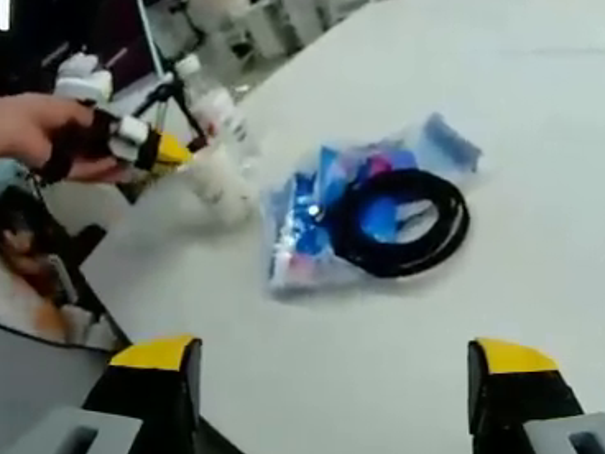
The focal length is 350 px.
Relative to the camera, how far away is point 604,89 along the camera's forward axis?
260 millimetres

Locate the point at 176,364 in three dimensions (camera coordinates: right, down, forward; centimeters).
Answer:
(-3.7, 4.1, 9.2)

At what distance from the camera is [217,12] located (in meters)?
3.961

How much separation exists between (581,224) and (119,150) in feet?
1.388

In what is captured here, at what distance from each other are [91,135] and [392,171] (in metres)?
0.301

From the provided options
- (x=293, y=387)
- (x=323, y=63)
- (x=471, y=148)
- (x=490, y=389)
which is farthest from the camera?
(x=323, y=63)

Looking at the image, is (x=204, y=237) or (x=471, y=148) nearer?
(x=471, y=148)

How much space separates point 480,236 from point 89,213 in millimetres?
1735

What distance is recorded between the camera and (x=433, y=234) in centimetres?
24.2

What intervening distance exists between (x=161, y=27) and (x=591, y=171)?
203.91 inches

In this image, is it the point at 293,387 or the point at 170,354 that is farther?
the point at 293,387

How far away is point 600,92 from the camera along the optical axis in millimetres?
261

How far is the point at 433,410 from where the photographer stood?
0.175 m

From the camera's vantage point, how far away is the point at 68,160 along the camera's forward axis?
0.297m

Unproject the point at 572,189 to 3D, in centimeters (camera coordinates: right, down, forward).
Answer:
(21.6, -2.2, 21.8)

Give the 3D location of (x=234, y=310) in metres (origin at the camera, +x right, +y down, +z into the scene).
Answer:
(-0.062, 0.076, 0.308)

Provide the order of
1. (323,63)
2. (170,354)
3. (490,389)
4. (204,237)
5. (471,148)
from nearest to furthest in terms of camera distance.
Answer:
1. (490,389)
2. (170,354)
3. (471,148)
4. (204,237)
5. (323,63)

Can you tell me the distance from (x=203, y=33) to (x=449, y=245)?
492.9cm

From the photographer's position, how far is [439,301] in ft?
0.732

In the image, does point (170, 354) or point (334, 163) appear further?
point (334, 163)

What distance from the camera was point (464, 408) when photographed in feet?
0.544

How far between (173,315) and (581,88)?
1.703 feet

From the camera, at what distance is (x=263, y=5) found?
130.81 inches
